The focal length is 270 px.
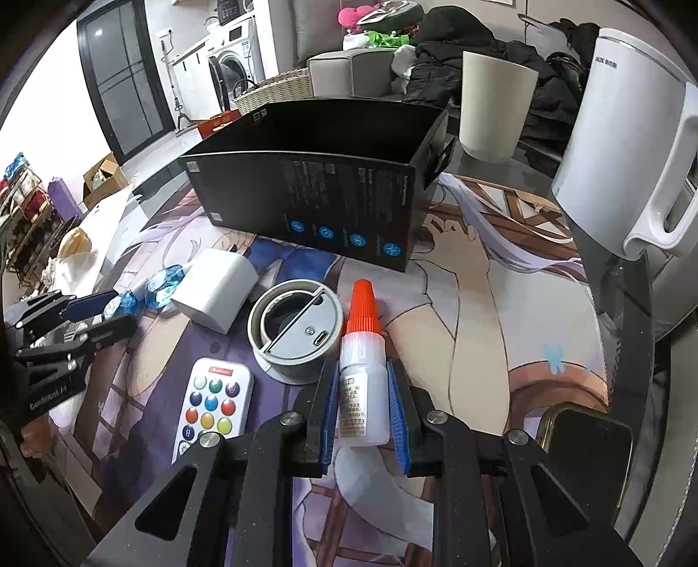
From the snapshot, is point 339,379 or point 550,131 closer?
point 339,379

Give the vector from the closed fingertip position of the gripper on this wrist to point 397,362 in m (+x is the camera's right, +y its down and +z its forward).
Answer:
(0.014, -0.011, -0.017)

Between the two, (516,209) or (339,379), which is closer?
(339,379)

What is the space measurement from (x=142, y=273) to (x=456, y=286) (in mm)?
257

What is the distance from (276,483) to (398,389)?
5.5 cm

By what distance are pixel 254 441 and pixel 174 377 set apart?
4.28 inches

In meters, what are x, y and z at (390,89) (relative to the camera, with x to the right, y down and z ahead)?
(0.101, -0.744, 0.712)

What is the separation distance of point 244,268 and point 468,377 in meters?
0.138

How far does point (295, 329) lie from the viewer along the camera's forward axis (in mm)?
128

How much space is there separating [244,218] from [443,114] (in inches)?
6.58

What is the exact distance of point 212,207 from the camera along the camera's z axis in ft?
0.596

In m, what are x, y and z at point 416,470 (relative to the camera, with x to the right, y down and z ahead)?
(0.015, 0.046, 0.062)

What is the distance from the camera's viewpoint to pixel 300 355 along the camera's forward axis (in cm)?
11.9

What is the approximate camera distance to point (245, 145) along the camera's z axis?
19.8 cm

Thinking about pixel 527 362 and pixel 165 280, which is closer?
pixel 527 362

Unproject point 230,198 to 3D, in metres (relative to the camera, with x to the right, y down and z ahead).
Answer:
(-0.094, -0.075, 0.165)

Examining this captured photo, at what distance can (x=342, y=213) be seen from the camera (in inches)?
5.60

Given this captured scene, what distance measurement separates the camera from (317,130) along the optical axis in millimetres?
212

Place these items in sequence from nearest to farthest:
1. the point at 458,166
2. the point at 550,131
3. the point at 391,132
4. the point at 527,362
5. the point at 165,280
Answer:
the point at 527,362
the point at 165,280
the point at 391,132
the point at 458,166
the point at 550,131

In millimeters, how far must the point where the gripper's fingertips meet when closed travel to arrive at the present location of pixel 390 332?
28

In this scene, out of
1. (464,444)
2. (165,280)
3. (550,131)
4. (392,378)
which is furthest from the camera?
(550,131)

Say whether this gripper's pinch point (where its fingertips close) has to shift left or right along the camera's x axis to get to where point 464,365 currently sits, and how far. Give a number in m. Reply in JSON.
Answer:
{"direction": "right", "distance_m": 0.053}

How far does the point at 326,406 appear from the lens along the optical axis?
83 mm

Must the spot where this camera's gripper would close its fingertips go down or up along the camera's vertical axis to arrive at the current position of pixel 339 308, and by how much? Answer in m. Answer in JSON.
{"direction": "up", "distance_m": 0.034}

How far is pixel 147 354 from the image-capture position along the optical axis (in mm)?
138

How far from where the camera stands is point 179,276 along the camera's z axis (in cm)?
15.8

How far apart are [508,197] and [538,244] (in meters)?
0.063
